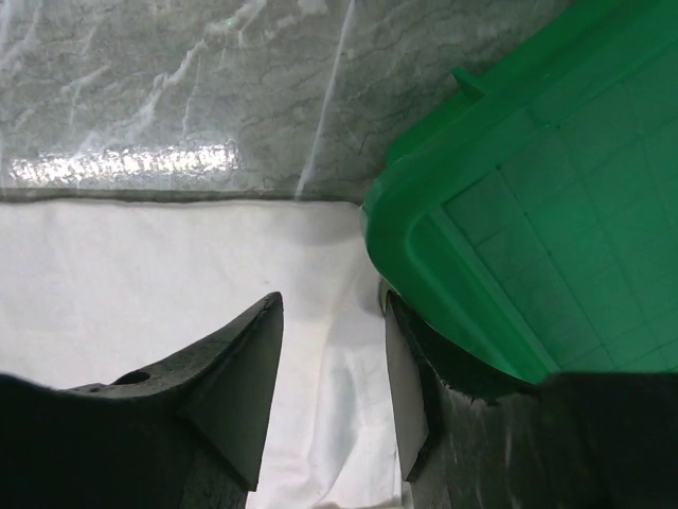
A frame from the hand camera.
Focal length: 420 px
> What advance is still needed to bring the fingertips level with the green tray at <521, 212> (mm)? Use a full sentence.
Moving straight along its axis, the tool tip reaches the level of the green tray at <521, 212> after 46 mm.
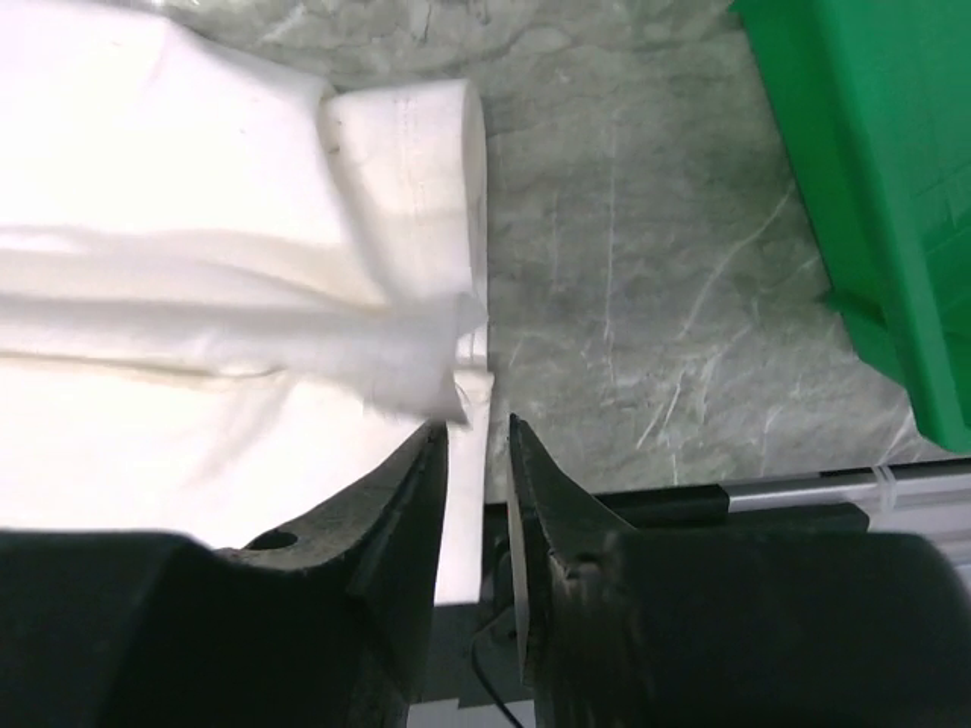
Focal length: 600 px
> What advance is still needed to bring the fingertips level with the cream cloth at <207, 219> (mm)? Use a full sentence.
Moving straight along its axis, the tool tip reaches the level of the cream cloth at <207, 219> after 84 mm.
